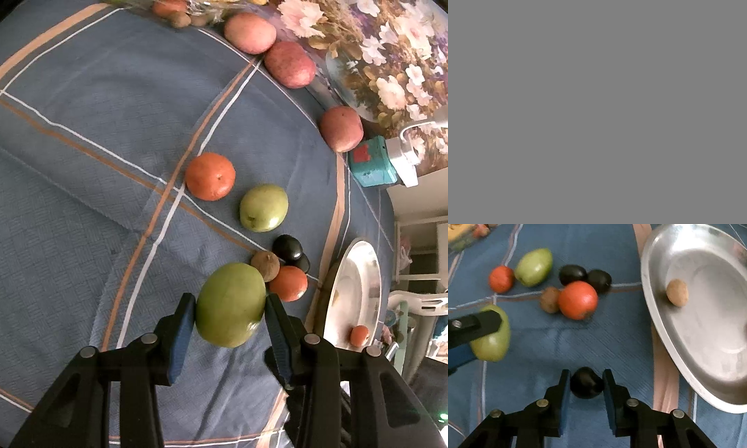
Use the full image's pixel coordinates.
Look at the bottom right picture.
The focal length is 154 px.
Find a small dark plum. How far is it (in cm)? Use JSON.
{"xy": [586, 386], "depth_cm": 11.4}
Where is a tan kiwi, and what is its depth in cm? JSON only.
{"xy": [677, 292], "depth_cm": 12.3}
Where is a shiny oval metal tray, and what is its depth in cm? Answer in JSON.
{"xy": [660, 322], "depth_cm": 10.6}
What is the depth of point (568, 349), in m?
0.148
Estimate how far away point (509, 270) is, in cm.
17.1
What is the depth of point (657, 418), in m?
0.067
